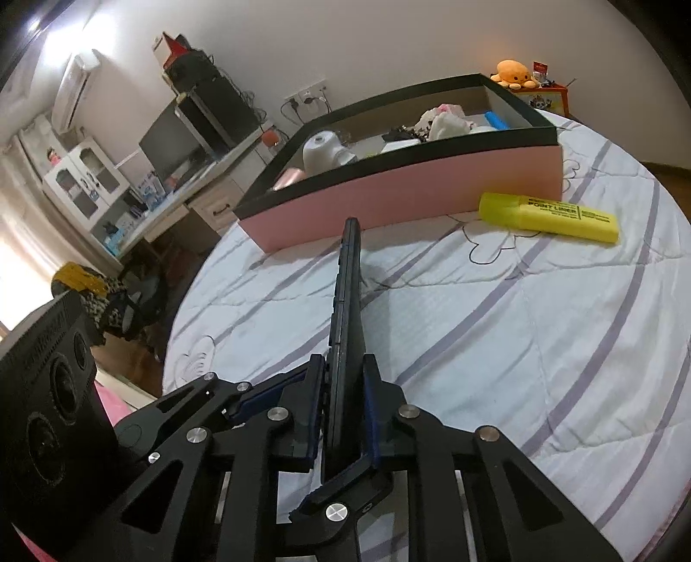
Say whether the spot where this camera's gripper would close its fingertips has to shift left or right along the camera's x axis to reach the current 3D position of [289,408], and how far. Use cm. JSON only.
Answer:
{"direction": "left", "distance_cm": 1.9}

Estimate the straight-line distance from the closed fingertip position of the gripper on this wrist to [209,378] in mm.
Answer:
77

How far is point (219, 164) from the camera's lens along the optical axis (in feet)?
2.848

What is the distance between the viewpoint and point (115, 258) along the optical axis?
1.556 metres

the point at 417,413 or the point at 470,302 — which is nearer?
the point at 417,413

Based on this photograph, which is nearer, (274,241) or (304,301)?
(304,301)

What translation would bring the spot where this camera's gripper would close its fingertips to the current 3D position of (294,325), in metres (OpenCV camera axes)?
(-0.033, -0.017, 0.053)

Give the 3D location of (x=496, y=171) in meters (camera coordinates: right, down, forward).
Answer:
(0.103, -0.082, 0.139)

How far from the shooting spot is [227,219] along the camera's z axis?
108.1cm

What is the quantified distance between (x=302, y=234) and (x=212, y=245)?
7.393ft

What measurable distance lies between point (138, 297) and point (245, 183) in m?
1.246

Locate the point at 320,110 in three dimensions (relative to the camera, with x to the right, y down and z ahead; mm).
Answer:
(-97, -918, 1079)

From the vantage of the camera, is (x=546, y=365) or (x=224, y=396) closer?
(x=546, y=365)

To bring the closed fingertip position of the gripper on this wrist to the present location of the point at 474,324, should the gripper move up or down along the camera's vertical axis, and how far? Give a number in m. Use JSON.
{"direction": "up", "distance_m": 0.022}

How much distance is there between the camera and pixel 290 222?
224mm

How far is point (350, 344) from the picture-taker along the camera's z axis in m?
0.113

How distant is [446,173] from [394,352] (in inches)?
4.72

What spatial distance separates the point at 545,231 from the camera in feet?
0.415

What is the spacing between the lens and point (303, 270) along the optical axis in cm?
21.4

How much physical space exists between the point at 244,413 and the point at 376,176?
167 mm

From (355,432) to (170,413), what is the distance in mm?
96

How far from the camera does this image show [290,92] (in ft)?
3.346

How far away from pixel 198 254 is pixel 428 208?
2.550 meters

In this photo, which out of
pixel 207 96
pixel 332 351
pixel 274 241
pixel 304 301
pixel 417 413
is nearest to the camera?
pixel 417 413

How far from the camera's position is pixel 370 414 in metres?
0.082

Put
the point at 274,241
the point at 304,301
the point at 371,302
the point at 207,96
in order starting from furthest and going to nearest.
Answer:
the point at 207,96 → the point at 274,241 → the point at 304,301 → the point at 371,302

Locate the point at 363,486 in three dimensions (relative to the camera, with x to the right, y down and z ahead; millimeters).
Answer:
(8, 66, 76)
